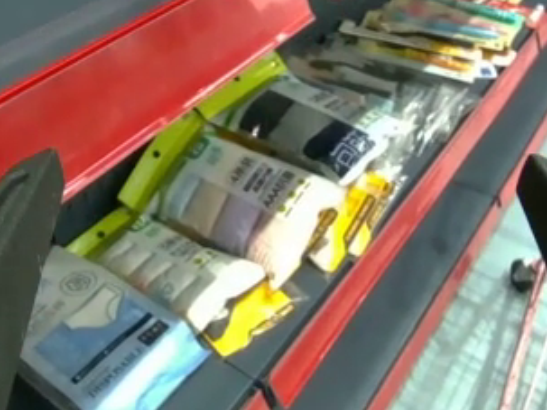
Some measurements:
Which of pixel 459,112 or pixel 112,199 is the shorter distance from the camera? pixel 112,199
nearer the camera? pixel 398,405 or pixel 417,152 pixel 417,152
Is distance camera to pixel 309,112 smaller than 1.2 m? Yes.
